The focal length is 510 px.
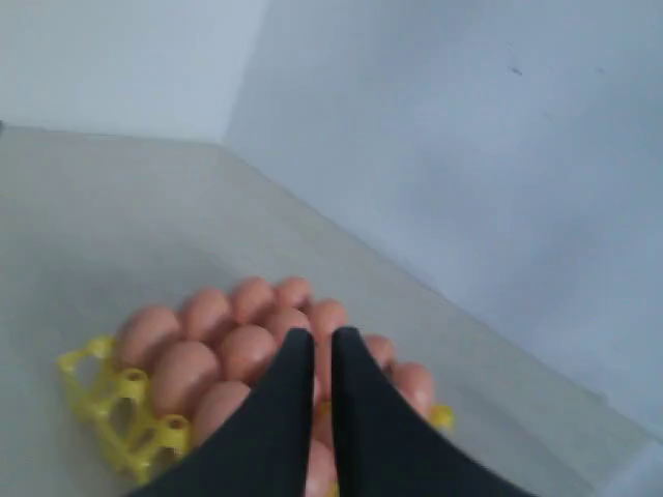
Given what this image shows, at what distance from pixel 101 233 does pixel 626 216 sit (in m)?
0.574

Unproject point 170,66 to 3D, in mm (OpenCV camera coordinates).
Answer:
(-271, -274, 875)

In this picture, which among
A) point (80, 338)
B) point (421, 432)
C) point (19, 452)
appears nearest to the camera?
point (421, 432)

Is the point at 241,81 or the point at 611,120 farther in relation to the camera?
the point at 241,81

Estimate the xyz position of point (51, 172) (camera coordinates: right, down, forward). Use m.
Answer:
(-0.367, -0.072, 0.678)

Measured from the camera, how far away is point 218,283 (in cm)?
55.6

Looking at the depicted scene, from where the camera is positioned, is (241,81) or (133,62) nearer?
(133,62)

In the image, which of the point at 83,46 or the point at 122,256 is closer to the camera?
the point at 122,256

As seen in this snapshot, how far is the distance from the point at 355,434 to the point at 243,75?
93.6 centimetres

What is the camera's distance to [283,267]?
641 millimetres

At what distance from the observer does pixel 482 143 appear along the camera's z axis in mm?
649

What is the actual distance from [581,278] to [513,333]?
4.43 inches

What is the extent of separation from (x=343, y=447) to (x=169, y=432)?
0.227 meters

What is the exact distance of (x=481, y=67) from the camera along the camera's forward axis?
2.091 feet

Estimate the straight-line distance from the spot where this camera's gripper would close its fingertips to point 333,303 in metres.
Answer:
0.320

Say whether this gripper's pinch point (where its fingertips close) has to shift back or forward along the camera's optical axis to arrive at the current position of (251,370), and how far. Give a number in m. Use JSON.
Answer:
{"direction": "forward", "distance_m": 0.223}

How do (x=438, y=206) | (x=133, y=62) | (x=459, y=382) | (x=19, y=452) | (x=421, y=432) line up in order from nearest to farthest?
(x=421, y=432) < (x=19, y=452) < (x=459, y=382) < (x=438, y=206) < (x=133, y=62)

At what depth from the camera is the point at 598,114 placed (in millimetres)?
555

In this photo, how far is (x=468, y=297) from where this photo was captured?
26.97 inches

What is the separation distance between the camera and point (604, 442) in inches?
20.44

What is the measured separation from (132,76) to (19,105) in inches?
6.81

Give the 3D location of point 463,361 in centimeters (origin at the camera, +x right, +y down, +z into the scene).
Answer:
(14.9, 15.1, 57.3)

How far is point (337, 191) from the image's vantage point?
818 mm

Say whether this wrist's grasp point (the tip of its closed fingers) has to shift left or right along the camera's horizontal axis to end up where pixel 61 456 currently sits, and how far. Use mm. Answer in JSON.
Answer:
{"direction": "left", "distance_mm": 161}

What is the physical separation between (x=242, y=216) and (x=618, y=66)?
0.502 metres

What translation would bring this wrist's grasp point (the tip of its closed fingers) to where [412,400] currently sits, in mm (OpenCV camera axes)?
(60, 93, 250)

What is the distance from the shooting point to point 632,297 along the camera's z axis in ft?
1.842
